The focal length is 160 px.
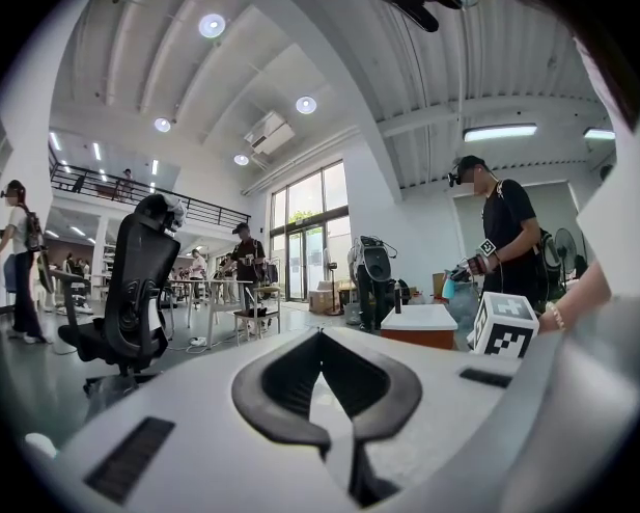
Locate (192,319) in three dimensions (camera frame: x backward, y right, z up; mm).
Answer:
(-2376, -2417, -1209)

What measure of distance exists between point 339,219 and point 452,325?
14.023 ft

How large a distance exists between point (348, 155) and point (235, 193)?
4951 millimetres

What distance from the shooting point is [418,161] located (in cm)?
227.1

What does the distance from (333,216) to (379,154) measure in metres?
2.837

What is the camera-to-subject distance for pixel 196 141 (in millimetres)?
4270

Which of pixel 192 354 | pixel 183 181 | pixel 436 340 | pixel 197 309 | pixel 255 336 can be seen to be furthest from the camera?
pixel 183 181

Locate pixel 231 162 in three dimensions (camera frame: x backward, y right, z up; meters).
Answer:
(-5.723, -3.907, 4.140)

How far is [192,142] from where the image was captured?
4.136 meters

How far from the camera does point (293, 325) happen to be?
2.559 metres

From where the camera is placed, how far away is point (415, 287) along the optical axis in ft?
9.823

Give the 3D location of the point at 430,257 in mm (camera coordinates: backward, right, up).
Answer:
(-2913, 2358, -22)

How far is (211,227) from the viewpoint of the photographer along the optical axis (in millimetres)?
5188

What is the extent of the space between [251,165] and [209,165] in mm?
1790

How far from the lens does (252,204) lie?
680.6 cm

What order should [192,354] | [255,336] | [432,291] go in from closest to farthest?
[192,354] → [255,336] → [432,291]

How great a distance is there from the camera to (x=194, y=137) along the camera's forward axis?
160.96 inches

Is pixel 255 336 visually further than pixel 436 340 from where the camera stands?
Yes

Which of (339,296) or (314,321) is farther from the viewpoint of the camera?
(339,296)

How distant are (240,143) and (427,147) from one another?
20.740 ft

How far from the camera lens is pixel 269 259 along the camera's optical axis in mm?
6203

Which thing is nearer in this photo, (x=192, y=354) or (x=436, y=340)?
(x=436, y=340)

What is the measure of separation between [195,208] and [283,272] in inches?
160.85
